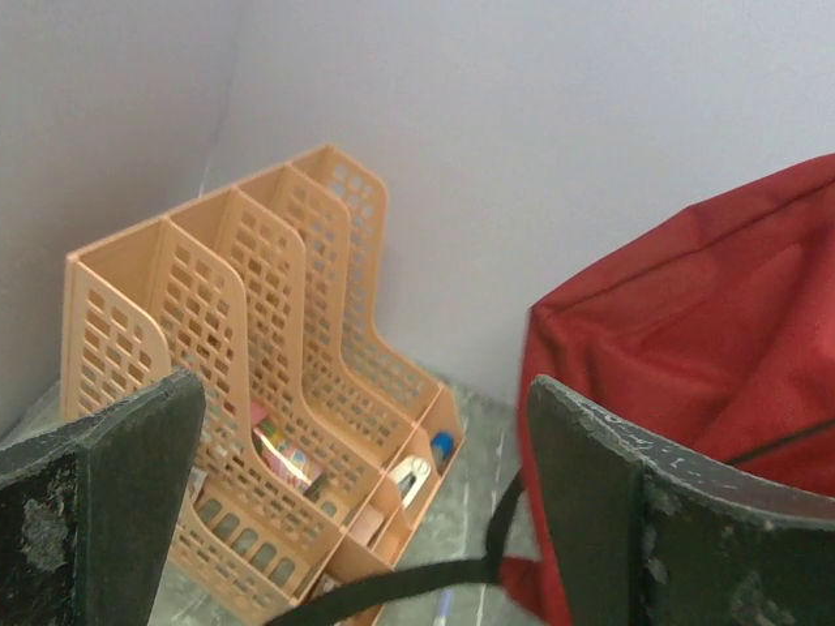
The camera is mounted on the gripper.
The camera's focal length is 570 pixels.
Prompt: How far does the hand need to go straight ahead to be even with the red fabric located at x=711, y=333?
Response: Roughly 18.5 cm ahead of the tips.

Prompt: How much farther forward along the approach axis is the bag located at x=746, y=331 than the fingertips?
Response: Roughly 17.8 cm ahead of the tips.

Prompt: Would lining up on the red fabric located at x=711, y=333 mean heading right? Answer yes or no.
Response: yes

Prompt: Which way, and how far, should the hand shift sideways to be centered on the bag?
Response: Around 27.6 cm to the right.

